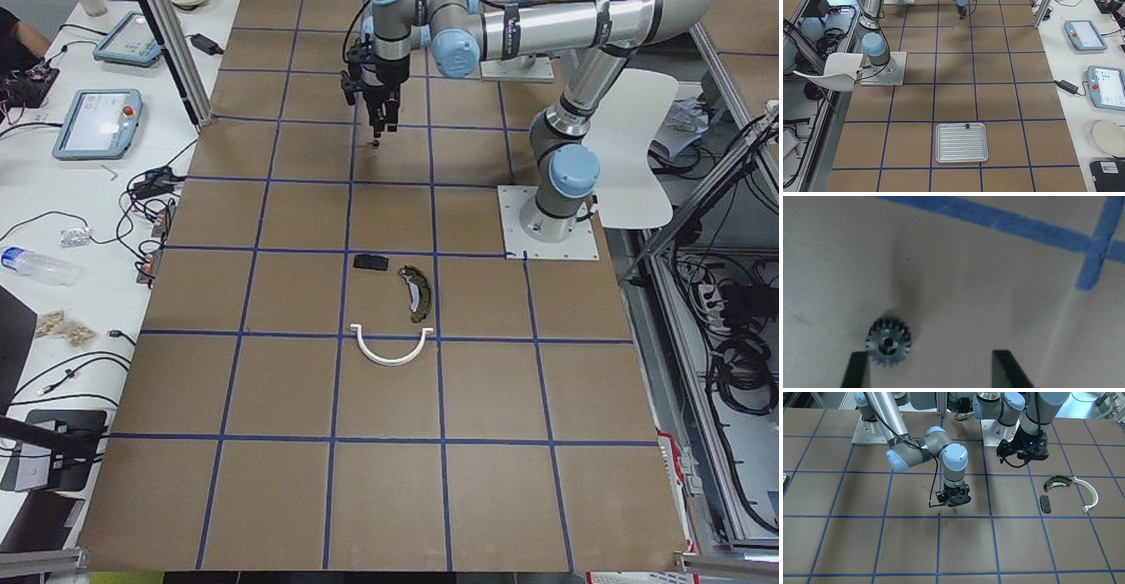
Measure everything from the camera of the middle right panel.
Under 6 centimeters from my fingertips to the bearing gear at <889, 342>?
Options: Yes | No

Yes

